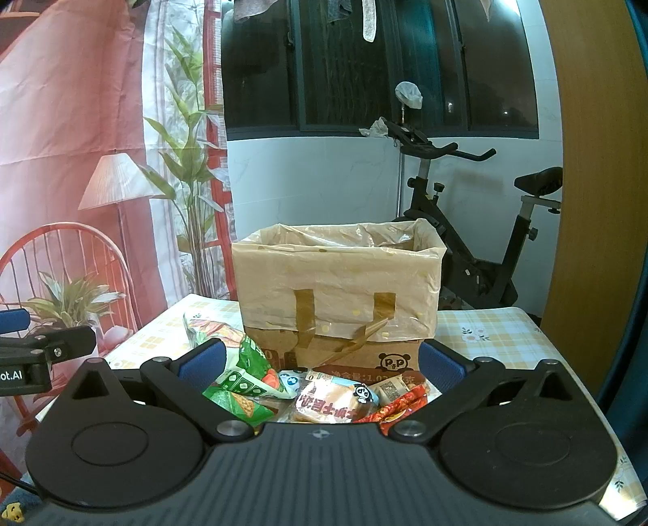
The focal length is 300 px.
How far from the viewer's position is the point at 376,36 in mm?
1582

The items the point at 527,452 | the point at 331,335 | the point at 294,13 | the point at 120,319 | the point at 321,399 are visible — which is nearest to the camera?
the point at 527,452

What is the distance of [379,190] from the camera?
1736 mm

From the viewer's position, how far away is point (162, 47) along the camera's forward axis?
0.593 m

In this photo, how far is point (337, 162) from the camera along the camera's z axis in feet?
5.088

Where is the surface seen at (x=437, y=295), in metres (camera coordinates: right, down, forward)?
(0.150, 0.034, 0.368)

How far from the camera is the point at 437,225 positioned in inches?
53.51

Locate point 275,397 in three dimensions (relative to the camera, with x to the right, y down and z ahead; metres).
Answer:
(-0.064, 0.178, 0.388)

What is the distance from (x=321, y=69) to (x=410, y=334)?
1.702 m

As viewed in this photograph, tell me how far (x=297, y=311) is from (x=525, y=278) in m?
1.279

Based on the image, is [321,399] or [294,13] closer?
[321,399]

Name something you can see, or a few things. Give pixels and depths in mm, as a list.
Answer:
- exercise bike (484, 275): 1190 mm
- crumpled green bag (239, 363): 364 mm
- cardboard box (340, 291): 395 mm
- red packet (399, 407): 314 mm
- table (485, 327): 558 mm
- orange bread packet (328, 400): 352 mm

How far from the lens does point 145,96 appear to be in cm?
59.5

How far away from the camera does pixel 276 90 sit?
4.657 feet

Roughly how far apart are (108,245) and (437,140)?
1.651 meters

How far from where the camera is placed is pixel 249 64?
1.295 metres

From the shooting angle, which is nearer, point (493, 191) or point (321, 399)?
point (321, 399)

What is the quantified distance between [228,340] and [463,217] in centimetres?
149.7
